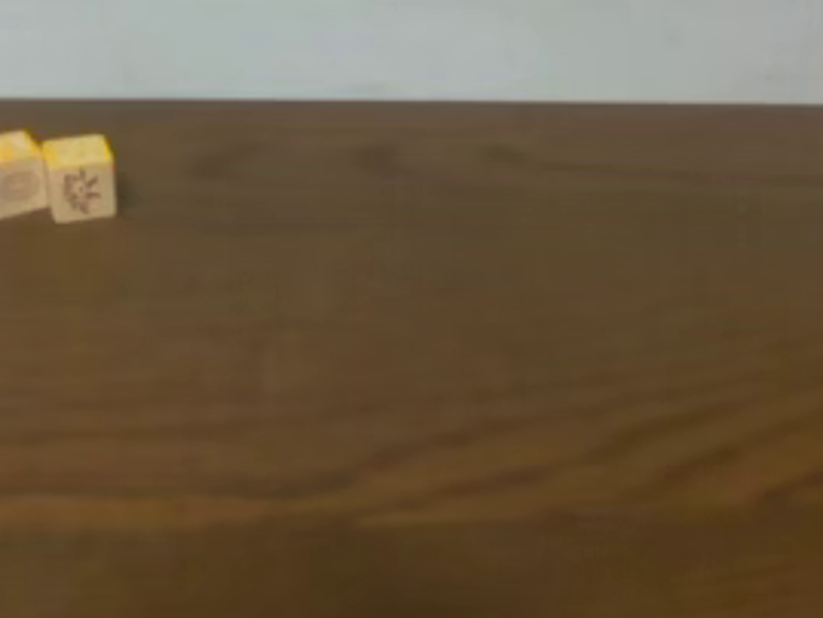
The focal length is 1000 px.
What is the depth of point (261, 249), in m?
0.463
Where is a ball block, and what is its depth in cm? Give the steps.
Position in the image: (78, 157)
Edges: (75, 139), (87, 217)
Apparent span = sqrt((87 - 75)^2 + (217 - 139)^2) = 79 px
Actual span: about 3.8 cm
Distance = focal length * actual span / apparent span = 1000 * 3.8 / 79 = 48.1 cm
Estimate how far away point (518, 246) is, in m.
0.477
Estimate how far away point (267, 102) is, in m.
0.606
